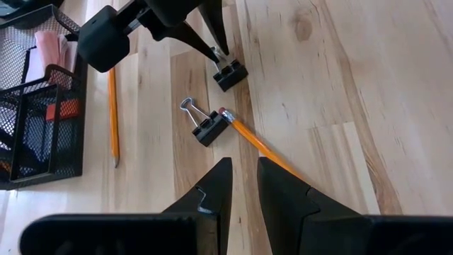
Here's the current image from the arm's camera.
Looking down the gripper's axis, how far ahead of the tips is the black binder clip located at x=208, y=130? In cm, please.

approximately 11.5cm

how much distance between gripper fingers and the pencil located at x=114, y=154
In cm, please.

approximately 19.9cm

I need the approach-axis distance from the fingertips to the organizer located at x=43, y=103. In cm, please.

approximately 18.2cm

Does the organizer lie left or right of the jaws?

left

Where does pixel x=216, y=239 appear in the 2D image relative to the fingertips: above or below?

below

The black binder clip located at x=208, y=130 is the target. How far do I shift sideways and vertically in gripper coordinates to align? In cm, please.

left by 3.0cm and down by 2.3cm

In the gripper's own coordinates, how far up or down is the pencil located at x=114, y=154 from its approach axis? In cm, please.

down by 5.8cm

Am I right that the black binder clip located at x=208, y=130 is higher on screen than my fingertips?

yes

